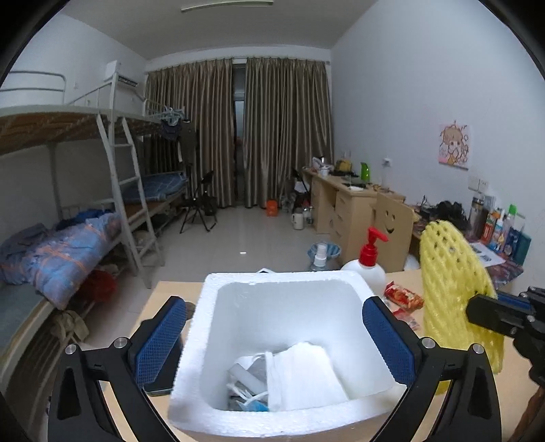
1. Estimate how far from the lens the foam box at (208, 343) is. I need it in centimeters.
14.1
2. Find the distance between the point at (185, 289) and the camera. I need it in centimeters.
42.7
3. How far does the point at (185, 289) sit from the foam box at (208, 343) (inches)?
12.7
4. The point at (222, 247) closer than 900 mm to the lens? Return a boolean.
false
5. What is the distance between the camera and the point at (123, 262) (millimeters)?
1623
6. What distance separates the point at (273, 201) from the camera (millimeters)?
3117
